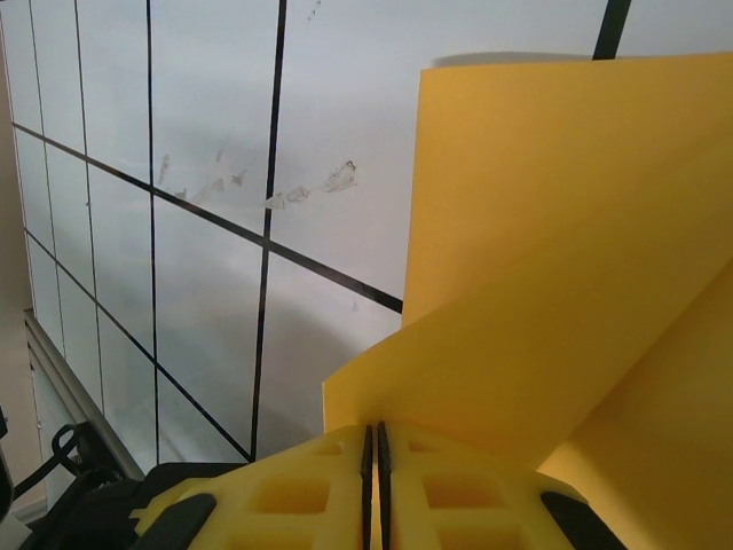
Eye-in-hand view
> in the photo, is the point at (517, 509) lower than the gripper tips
Yes.
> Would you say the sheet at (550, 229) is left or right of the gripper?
Going by the photo, right.
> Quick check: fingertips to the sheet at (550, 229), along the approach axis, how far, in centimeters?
1.9 centimetres more.
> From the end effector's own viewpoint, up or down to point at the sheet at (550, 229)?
Looks like up.
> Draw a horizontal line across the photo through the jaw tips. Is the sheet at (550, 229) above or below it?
The sheet at (550, 229) appears above the jaw tips in the photo.
